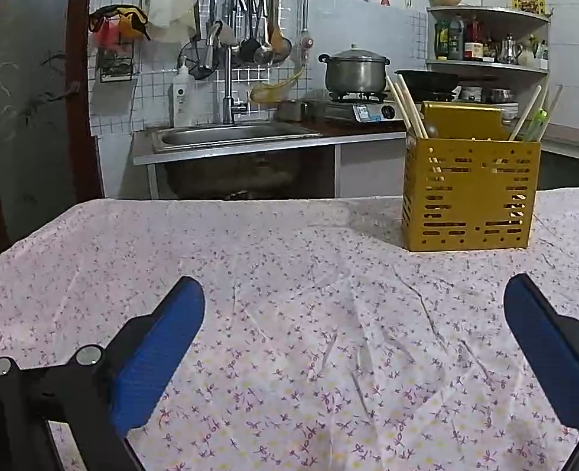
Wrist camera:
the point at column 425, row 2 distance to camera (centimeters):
166
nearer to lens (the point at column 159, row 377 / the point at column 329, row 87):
point at column 159, row 377
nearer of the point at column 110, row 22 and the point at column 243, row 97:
point at column 110, row 22
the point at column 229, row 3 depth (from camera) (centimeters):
126
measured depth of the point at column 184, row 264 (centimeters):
38
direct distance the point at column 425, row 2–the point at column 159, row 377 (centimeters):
222
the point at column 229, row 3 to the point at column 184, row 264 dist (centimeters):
130
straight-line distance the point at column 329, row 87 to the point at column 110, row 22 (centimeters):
93
